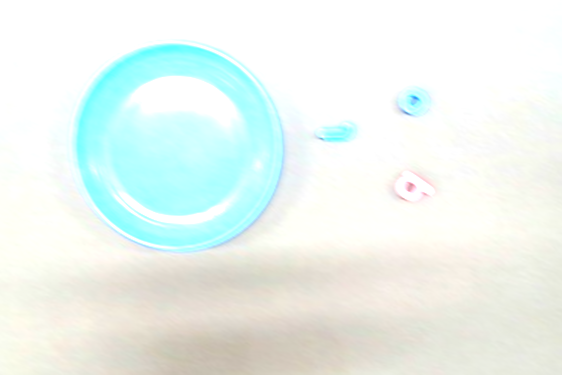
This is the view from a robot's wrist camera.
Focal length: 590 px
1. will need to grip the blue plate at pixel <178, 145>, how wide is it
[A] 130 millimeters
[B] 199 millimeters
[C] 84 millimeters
B
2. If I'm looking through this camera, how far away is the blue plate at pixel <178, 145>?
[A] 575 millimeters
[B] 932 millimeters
A
